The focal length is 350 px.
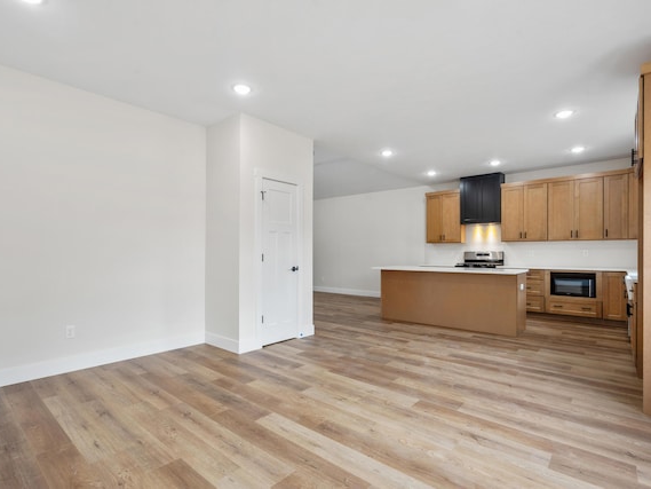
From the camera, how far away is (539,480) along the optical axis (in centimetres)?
181

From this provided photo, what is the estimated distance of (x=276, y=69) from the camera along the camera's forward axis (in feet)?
9.96

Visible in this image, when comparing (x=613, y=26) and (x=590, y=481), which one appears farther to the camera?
(x=613, y=26)

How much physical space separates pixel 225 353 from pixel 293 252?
4.99 feet

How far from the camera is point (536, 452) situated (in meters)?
2.06

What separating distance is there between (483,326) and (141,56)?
5.13 metres

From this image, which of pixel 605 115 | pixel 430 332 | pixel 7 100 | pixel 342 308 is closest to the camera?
pixel 7 100

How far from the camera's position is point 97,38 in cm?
257

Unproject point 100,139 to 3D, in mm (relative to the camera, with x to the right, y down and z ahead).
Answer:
(-2322, -1082, 3506)

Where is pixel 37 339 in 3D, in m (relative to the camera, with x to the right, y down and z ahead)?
(-2.63, 0.87, 3.09)

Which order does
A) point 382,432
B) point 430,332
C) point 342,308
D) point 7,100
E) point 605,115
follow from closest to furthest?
point 382,432 < point 7,100 < point 605,115 < point 430,332 < point 342,308

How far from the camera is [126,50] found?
8.93 ft

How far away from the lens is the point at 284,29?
2486 mm

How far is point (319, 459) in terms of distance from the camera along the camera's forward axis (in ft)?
6.42

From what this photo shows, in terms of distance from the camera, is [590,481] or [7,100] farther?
[7,100]

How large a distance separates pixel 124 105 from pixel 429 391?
4144 millimetres

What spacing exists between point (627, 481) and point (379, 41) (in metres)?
3.07

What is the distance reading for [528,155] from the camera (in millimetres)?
5775

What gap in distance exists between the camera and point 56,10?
2.26 meters

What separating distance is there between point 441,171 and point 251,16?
526 centimetres

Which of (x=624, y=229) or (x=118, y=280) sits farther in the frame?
(x=624, y=229)

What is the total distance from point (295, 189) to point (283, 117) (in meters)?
0.97

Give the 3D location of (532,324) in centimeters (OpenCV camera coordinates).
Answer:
(330, 128, 567)
